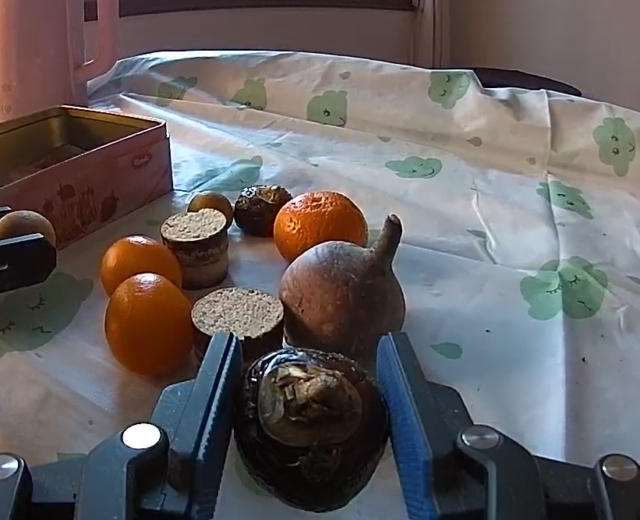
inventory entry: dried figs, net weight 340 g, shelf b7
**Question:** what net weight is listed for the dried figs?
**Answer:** 340 g

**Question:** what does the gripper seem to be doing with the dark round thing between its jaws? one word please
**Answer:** grasping

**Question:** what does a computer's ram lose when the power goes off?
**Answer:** the data stored in it

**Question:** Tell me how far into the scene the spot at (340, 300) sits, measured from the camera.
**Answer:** 6.4in.

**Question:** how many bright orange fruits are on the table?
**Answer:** three

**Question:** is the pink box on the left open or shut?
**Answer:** the pink box is open.

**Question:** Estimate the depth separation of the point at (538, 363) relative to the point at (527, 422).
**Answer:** 1.0in.

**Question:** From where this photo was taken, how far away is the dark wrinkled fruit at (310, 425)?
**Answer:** 3.8in.

